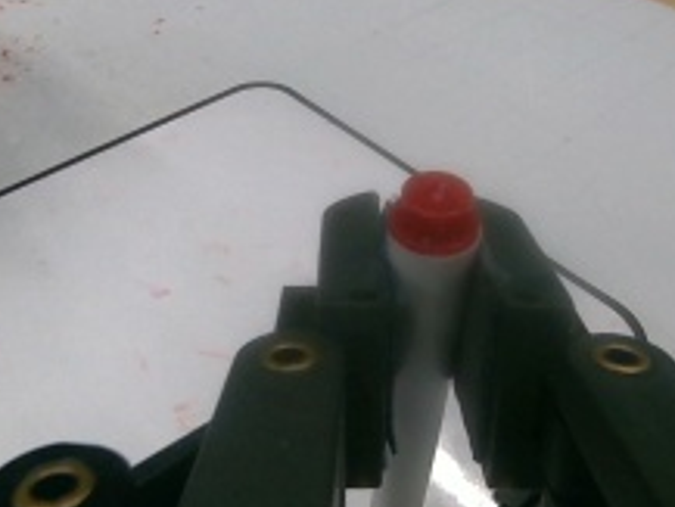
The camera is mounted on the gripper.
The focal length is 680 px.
Depth of the marker at (412,433) from the viewer? A rough figure will do. Answer in a sentence.
The camera is separated from the marker at (412,433) by 10 centimeters.
Pick the nearer of the point at (374,54) and the whiteboard at (172,247). Answer in a sentence.
From the camera's viewpoint, the closer of the point at (374,54) and the whiteboard at (172,247) is the whiteboard at (172,247).
Looking at this photo, would you say the point at (412,160) is nearer to the camera than the point at (110,424)?
no
Depth reading at the point at (253,368)? A rough figure will do. Answer in a sentence.
The camera is separated from the point at (253,368) by 7 centimeters.
Check whether the distance from the camera to the point at (197,387) exceeds 40 centimeters.
no
depth of the point at (209,340)
A rough figure will do. Answer in a sentence.
The point at (209,340) lies at roughly 21 centimeters from the camera.
